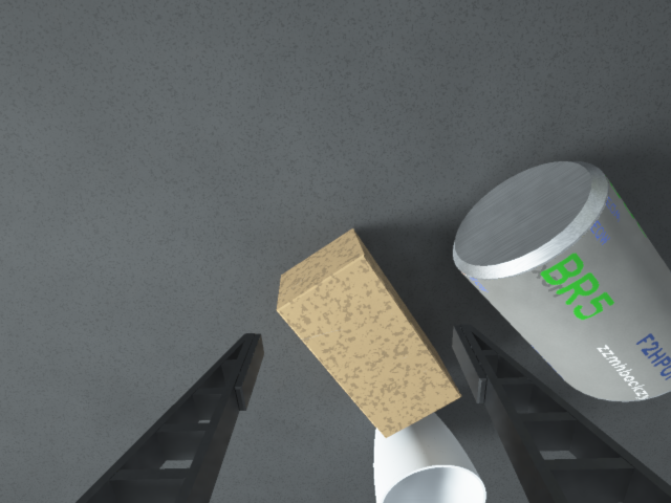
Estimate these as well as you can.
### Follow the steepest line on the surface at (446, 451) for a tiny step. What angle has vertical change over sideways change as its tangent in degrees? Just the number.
86

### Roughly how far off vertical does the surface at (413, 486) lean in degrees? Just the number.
10

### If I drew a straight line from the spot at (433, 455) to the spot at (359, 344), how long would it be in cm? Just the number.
7.6

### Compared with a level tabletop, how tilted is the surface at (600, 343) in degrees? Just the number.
23

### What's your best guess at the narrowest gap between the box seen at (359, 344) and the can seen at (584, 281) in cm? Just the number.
3.4

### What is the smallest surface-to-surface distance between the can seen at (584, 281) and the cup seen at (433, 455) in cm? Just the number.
7.0

